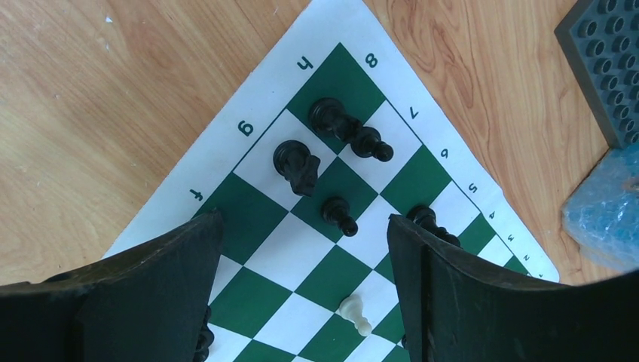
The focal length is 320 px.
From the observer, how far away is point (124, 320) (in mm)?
74

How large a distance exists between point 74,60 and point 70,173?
42 mm

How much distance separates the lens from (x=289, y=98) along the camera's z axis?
0.14 meters

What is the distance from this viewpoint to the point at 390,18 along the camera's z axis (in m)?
0.15

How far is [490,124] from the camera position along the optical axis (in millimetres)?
195

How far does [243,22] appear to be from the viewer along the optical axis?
0.12 m

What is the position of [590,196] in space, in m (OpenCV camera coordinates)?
(0.208, 0.013, 0.243)

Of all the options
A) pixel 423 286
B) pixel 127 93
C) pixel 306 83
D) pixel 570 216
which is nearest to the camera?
pixel 423 286

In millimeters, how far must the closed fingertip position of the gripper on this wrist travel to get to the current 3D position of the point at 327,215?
22

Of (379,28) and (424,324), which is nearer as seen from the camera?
(424,324)

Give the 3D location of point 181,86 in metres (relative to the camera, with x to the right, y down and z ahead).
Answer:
(-0.052, -0.036, 0.125)

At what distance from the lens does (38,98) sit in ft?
0.36

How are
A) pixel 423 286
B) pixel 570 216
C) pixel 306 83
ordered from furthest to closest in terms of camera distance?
pixel 570 216
pixel 306 83
pixel 423 286

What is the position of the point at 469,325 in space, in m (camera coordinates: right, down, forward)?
(0.033, 0.032, 0.070)

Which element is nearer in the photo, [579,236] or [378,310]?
[378,310]

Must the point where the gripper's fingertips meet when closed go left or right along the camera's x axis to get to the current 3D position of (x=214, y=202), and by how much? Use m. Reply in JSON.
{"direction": "left", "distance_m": 0.041}

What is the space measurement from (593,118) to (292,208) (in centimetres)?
22.9

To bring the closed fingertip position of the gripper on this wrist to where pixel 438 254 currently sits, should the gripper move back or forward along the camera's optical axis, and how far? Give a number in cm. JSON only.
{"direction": "back", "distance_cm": 6.0}

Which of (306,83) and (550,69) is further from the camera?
(550,69)

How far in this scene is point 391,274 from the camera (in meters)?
0.21

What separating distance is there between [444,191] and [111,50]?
18.4cm

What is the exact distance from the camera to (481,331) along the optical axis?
0.213 feet

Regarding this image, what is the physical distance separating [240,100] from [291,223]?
6.7 centimetres

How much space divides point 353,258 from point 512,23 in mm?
157

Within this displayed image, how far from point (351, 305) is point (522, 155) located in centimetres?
15.1

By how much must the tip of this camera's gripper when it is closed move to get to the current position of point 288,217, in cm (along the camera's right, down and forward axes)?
(-0.8, 0.2, 1.5)

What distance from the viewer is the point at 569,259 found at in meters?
0.30
